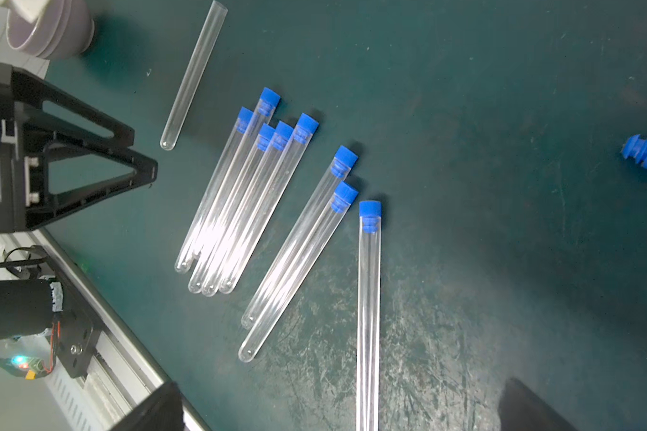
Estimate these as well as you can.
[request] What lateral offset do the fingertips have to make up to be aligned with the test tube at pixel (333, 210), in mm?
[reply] left by 3
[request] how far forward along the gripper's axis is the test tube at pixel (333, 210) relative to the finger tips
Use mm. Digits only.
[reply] 160
